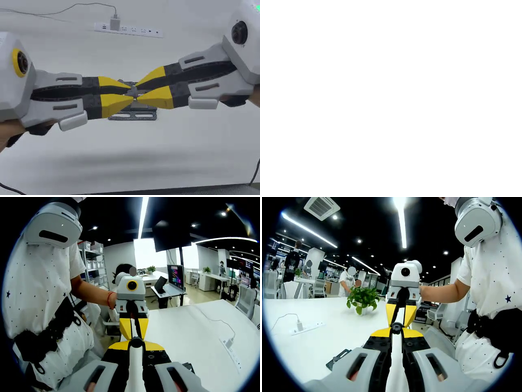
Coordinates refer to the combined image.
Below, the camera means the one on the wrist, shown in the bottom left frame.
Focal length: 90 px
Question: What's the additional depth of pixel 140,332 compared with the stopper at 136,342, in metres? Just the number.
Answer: 0.03

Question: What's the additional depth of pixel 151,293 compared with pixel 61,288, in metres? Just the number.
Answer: 2.99

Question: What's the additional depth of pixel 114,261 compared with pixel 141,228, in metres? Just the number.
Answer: 1.75

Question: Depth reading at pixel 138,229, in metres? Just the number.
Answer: 2.48

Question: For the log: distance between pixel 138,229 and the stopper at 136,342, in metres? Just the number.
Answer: 3.67

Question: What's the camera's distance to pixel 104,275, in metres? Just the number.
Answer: 2.89

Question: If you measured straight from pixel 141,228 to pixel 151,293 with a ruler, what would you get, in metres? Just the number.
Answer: 2.46

